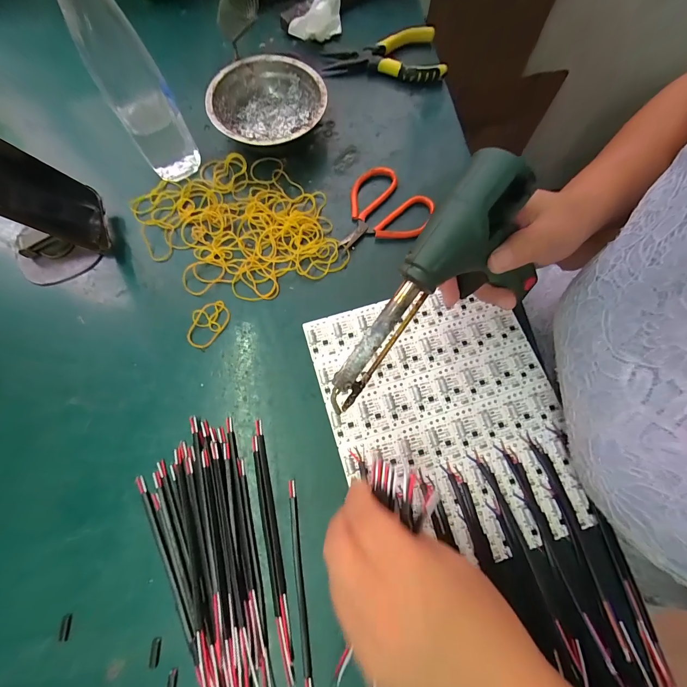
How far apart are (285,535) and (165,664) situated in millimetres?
116

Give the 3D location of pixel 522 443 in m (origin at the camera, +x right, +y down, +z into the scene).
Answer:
(0.156, 0.088, 0.278)

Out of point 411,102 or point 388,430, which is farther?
point 411,102

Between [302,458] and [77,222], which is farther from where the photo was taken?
[77,222]

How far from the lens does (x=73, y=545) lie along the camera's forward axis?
251 millimetres

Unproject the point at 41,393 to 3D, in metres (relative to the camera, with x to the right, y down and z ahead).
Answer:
(-0.265, 0.044, 0.278)

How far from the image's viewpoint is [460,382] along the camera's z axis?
0.295 metres

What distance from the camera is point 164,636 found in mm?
235

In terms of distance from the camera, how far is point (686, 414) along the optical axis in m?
0.181

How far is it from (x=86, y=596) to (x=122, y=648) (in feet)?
0.154

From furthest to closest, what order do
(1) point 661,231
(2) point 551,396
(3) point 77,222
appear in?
1. (3) point 77,222
2. (2) point 551,396
3. (1) point 661,231

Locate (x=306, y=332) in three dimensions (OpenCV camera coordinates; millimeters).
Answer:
(-36, -10, 307)

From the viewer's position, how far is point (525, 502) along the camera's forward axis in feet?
0.855

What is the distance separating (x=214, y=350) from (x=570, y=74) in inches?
34.99

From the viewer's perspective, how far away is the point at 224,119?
35.7cm

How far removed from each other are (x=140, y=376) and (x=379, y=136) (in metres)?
0.365

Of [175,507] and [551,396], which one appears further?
[551,396]

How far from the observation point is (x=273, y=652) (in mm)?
233

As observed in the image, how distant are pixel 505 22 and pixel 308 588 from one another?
955mm

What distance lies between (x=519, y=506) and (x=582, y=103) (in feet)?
3.084

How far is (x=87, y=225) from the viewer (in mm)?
379

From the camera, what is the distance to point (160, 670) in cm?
22.9

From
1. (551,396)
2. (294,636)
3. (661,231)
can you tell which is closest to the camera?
(661,231)
